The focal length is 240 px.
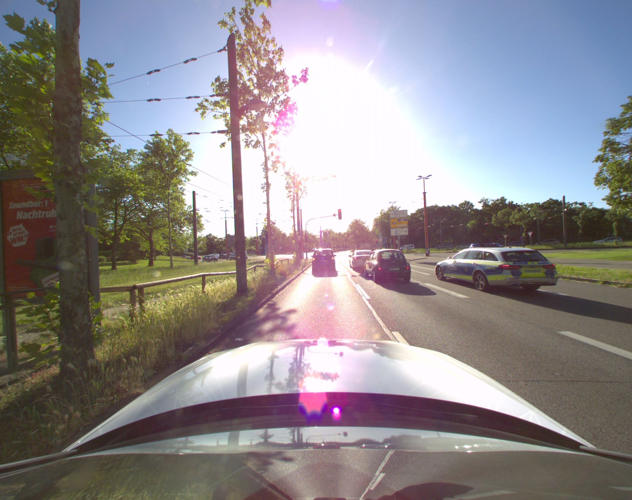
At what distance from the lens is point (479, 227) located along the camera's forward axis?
230 ft

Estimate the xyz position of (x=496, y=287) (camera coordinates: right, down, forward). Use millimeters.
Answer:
(5569, 1214, 7501)

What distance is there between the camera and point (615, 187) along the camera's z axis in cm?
1568

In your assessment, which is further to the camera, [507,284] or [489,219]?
[489,219]

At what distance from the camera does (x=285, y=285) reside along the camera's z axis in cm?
989

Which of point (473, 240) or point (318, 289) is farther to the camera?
point (473, 240)

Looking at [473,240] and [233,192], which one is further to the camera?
[473,240]

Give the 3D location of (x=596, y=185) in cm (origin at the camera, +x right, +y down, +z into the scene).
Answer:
(2022, -454, 1733)

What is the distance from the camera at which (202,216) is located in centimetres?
3883

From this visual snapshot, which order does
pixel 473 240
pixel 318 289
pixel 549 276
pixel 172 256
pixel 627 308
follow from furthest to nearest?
1. pixel 473 240
2. pixel 172 256
3. pixel 318 289
4. pixel 549 276
5. pixel 627 308

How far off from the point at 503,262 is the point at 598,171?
1932 cm

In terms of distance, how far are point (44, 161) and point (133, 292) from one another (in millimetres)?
2839

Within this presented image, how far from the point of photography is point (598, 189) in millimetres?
18189

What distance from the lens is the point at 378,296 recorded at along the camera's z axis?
25.1ft

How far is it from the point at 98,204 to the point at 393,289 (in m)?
8.41

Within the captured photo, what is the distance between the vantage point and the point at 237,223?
756 cm

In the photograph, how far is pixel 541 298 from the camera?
22.2 feet

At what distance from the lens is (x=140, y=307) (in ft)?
15.7

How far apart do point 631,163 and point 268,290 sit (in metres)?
23.1

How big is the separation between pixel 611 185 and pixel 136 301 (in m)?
26.0

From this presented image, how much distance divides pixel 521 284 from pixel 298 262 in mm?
16472

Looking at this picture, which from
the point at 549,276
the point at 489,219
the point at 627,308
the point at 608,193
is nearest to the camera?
the point at 627,308

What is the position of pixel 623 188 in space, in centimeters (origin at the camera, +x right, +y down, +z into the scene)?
(1924, -373, 1500)
